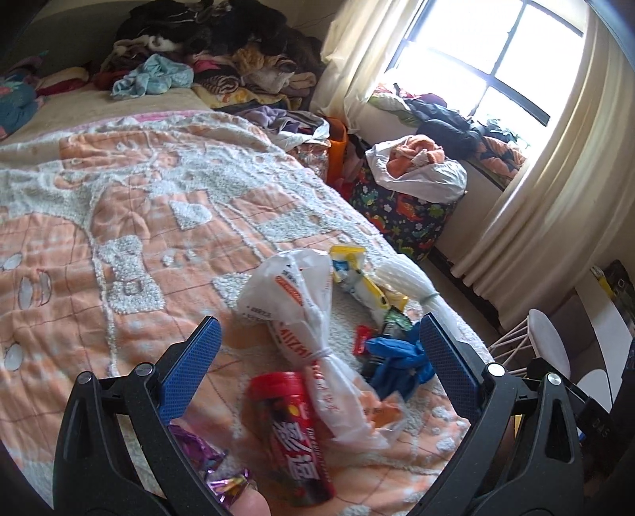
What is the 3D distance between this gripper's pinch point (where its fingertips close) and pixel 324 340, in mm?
43

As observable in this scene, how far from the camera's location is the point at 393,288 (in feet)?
0.853

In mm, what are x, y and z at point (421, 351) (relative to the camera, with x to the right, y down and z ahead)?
(81, 76, 166)

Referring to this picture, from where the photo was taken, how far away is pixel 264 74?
3.840ft

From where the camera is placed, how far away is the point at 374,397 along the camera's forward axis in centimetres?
14.0

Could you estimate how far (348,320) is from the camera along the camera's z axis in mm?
236

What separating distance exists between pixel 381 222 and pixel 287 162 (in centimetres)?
76.8

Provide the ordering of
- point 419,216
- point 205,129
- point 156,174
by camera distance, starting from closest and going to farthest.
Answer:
point 156,174, point 205,129, point 419,216

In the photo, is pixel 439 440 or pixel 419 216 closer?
pixel 439 440

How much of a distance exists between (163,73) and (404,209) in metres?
1.279

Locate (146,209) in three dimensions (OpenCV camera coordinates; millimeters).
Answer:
(-196, -50, 228)

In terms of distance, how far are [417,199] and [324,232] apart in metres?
0.809

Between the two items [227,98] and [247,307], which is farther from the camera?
[227,98]

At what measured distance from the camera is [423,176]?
3.075 ft

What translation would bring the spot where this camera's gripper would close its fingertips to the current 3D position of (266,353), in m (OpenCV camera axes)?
(-0.039, 0.042, 0.045)

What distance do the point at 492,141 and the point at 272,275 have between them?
1488 mm

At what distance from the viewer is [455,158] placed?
1130 millimetres

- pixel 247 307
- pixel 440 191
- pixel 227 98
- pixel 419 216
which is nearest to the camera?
pixel 247 307

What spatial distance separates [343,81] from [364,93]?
0.521 feet

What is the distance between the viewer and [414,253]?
1149 millimetres

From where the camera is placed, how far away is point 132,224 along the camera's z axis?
0.679ft

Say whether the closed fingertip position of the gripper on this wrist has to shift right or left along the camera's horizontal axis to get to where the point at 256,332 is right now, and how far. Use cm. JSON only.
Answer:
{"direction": "left", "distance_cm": 4.8}

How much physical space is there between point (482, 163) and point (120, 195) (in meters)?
1.519

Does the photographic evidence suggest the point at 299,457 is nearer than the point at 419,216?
Yes

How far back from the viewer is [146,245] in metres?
0.197

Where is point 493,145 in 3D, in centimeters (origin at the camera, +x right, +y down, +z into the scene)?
(100.3, -61.2, 102.5)

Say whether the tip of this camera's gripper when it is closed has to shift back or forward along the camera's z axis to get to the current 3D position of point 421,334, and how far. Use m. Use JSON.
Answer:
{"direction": "back", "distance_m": 0.025}
